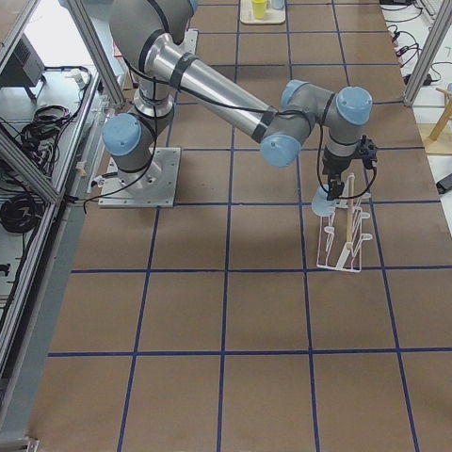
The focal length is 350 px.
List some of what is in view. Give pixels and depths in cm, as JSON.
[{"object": "black cable bundle", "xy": [20, 213], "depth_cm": 199.1}, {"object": "aluminium frame post", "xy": [432, 51], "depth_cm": 119.6}, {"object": "wooden mug tree stand", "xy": [441, 137], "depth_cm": 139.8}, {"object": "grey control box", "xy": [24, 68], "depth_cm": 219.3}]
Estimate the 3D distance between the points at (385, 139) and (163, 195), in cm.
84.1
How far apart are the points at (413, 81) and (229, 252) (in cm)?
95.3
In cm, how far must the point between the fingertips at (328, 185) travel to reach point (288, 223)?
20.4
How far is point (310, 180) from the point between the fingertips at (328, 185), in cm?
22.4
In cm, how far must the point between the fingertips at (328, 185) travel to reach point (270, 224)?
24.0
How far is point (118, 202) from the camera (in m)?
1.176
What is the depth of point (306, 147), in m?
1.302
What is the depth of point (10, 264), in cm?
177.9
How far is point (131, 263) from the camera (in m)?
1.073
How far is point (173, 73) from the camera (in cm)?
69.4
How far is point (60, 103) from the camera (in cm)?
233.2
